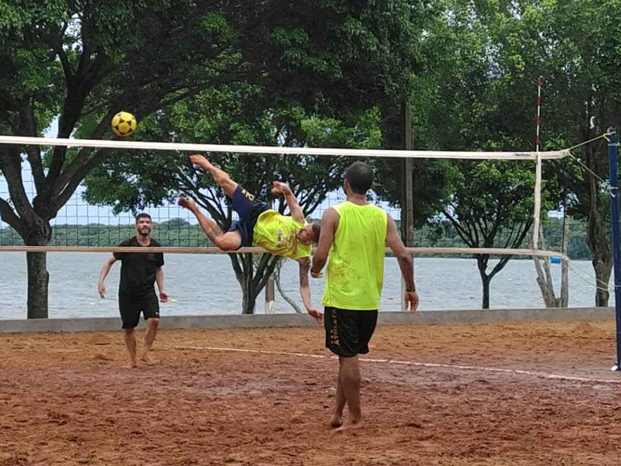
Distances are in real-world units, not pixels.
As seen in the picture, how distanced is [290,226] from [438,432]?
2.89 metres

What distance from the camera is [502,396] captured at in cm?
839

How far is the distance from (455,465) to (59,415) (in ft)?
10.6

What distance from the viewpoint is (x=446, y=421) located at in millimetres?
7164

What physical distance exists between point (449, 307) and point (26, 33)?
3678 centimetres

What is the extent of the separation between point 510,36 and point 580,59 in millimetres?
1620

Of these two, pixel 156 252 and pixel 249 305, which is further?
pixel 249 305

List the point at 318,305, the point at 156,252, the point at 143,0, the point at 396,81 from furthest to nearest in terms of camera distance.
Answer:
1. the point at 318,305
2. the point at 396,81
3. the point at 143,0
4. the point at 156,252

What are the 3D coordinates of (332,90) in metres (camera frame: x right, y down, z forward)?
(0.38, -2.49, 16.76)

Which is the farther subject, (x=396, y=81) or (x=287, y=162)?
(x=287, y=162)

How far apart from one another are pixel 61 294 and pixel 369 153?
157ft

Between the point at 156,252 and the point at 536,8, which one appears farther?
the point at 536,8

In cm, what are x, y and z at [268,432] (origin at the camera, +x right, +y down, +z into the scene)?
(-30, 139, 665)

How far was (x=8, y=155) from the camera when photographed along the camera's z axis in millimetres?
18016

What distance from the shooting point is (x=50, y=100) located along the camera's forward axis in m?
18.3

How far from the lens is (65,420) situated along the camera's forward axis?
7.08 metres

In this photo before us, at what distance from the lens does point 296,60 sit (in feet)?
51.6

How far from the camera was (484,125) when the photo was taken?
2294 centimetres

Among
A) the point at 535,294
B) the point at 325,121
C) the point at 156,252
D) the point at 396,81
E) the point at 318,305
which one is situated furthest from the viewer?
the point at 535,294

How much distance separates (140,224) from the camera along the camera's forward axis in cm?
1020

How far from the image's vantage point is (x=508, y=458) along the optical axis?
230 inches

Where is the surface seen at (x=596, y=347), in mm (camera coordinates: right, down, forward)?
(3906, 1568, 13171)

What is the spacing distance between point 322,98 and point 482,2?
26.9 feet
